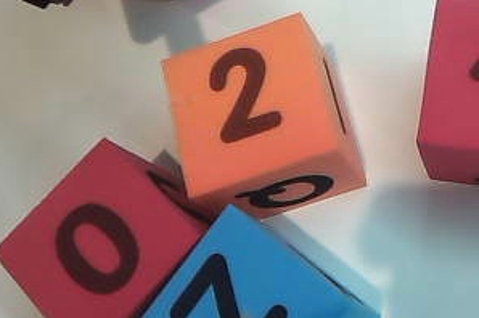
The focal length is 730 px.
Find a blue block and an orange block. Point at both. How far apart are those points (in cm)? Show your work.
Blue block: at (240, 272), depth ~ 21.6 cm
Orange block: at (262, 127), depth ~ 23.1 cm
Gap across the image ~ 4.2 cm
Depth gap = 23.1 - 21.6 = 1.5 cm
Straight-line distance = sqrt(gap across the image**2 + depth gap**2) = sqrt(4.2**2 + 1.5**2) = 4.5 cm
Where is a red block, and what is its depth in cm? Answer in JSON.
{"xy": [105, 240], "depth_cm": 23.1}
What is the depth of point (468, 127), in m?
0.218
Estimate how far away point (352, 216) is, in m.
0.266
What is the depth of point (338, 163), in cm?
23.5
